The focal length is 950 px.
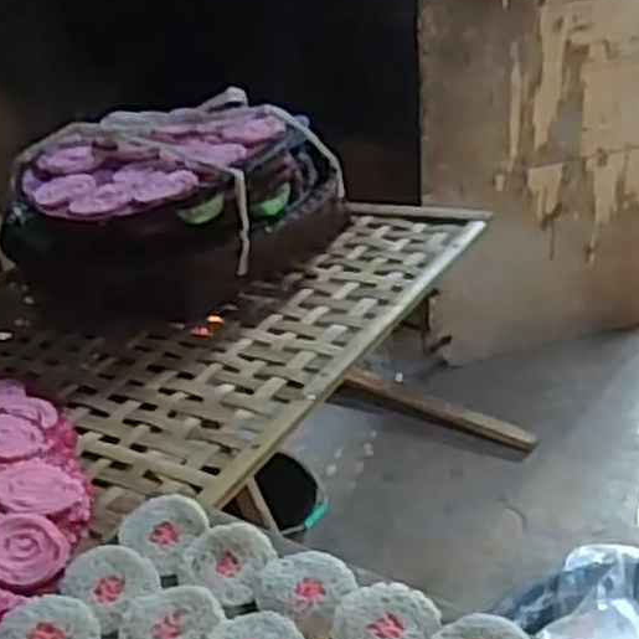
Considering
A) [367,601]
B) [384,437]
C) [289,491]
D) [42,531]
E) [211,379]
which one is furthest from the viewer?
[384,437]

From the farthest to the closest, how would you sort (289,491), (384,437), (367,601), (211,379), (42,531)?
(384,437), (289,491), (211,379), (42,531), (367,601)

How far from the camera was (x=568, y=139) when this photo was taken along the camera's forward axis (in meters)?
2.196

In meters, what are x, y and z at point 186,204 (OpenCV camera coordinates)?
(-0.148, -0.126, 1.082)

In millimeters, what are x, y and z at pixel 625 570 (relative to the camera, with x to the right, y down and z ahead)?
(514, 419, 1545)

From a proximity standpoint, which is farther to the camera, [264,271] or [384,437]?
[384,437]

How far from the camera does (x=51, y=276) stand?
3.790 feet

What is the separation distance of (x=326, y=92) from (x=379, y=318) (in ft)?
5.839

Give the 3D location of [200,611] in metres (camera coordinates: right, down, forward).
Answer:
(-0.091, 0.222, 0.697)

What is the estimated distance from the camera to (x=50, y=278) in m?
1.156

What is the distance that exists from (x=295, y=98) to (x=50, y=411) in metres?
1.926

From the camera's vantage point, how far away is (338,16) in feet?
8.655

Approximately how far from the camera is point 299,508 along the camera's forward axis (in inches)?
67.84

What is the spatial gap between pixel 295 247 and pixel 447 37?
1.009 m

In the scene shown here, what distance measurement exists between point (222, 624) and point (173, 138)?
2.401 ft

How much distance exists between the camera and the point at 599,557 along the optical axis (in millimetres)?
1559

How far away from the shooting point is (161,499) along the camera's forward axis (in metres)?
0.784

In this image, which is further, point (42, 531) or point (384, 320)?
point (384, 320)

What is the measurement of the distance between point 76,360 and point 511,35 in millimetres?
1319

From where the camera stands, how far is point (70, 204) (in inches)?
44.12

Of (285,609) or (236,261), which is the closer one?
(285,609)

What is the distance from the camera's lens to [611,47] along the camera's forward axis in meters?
2.116

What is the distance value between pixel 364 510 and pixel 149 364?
104.5 cm
